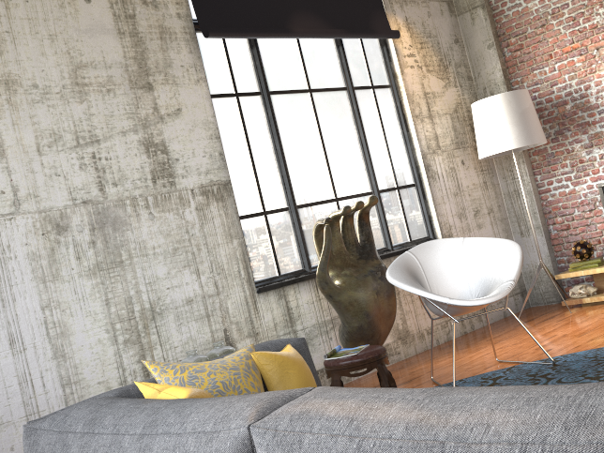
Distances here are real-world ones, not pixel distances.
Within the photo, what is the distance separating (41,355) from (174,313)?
1071mm

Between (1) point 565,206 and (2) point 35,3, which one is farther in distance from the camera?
(1) point 565,206

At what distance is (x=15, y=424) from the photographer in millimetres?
5181

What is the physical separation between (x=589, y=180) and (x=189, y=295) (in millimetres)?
4617

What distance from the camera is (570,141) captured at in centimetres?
871

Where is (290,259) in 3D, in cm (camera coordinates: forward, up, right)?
(711, -28, -10)

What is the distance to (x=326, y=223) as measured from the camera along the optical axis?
6.48 metres

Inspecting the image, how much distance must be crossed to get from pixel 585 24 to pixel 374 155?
2.56 m

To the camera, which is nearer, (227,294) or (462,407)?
(462,407)

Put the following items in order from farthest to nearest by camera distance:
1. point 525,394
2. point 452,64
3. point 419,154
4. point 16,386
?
point 452,64 → point 419,154 → point 16,386 → point 525,394

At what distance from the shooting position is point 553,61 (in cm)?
869

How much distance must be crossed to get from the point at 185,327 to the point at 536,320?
374 centimetres

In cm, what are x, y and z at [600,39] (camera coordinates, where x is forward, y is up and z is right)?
(830, 186, 298)

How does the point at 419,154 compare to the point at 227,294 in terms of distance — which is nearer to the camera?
the point at 227,294

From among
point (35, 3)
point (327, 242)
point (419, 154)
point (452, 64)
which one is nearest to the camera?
point (35, 3)

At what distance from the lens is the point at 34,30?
18.9 feet

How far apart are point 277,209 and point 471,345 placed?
7.14 ft

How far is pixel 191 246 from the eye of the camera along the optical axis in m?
6.32

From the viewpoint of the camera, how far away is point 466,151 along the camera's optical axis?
896 centimetres

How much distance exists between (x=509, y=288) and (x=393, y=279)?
0.80m

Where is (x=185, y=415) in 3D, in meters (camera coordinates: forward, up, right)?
(2.32, -0.53, -0.33)

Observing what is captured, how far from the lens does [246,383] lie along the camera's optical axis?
3.12 meters

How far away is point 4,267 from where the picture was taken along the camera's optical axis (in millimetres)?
5309
